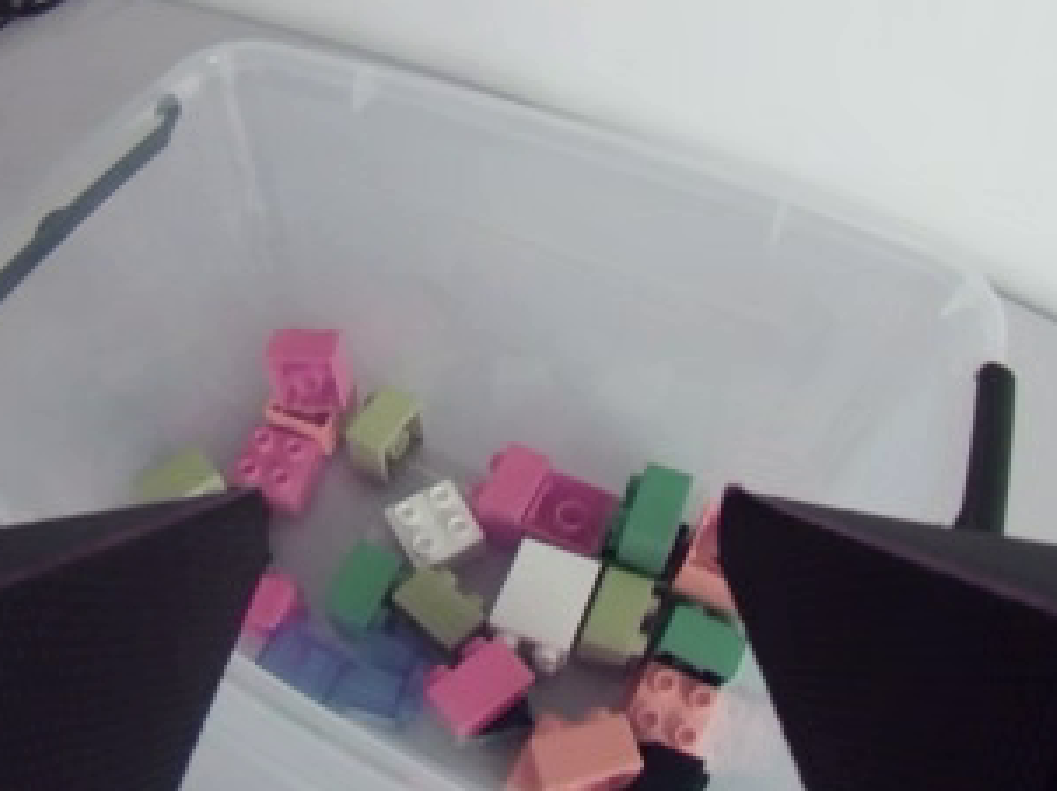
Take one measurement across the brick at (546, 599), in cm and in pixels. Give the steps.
True size ≈ 3.3 cm
Opposite edges: (500, 582), (582, 613)
Size in the image = sqrt((582 - 500)^2 + (613 - 582)^2) = 88 px
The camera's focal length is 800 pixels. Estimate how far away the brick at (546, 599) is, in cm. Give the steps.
Distance = focal length * true size / size in the image = 800 * 3.3 / 88 = 30.0 cm
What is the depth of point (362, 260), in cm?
30.6
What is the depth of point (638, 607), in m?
0.28
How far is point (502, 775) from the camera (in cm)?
26.0
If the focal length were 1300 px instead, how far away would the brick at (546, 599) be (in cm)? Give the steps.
Distance = focal length * true size / size in the image = 1300 * 3.3 / 88 = 48.8 cm
